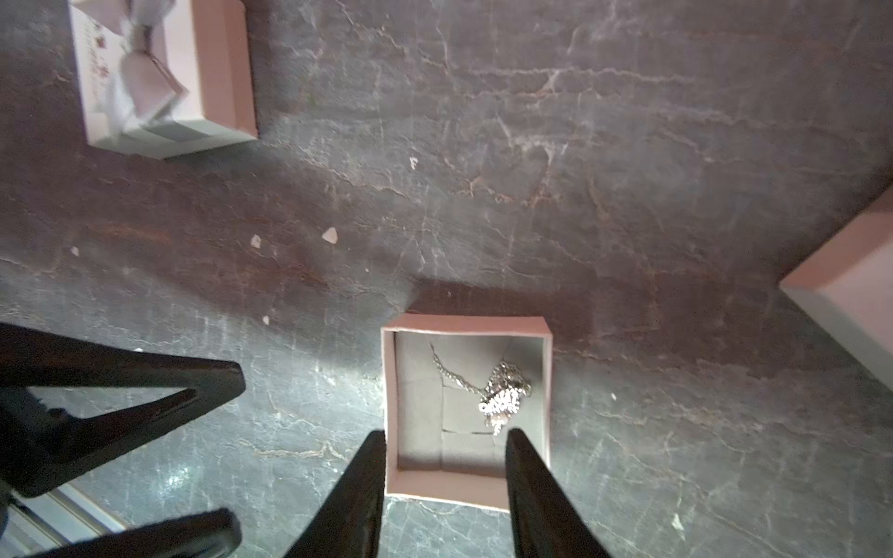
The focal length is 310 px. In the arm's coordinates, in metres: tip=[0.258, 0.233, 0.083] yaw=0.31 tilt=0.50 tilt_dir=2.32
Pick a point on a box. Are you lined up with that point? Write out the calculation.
Box: pixel (447, 488)
Spot straight below the gripper: (468, 384)
Gap right in the picture ≈ -0.009 m
Gap up in the picture ≈ -0.044 m
Picture right, in the arm's axes = (cos(yaw), sin(yaw)) = (cos(0.31), sin(0.31)) = (0.952, 0.305)
Picture up, in the arm's axes = (-sin(yaw), cos(yaw)) = (-0.305, 0.952)
Move = gap right × picture right + gap up × picture up = -0.009 × (0.952, 0.305) + (-0.044) × (-0.305, 0.952) = (0.005, -0.045) m
Goal = tip + move = (0.258, 0.233) + (0.005, -0.045) = (0.263, 0.188) m
Length of the move = √(0.005² + (-0.045)²) = 0.045 m
Lined up (within 0.02 m)? 0.045 ≥ 0.02, so no
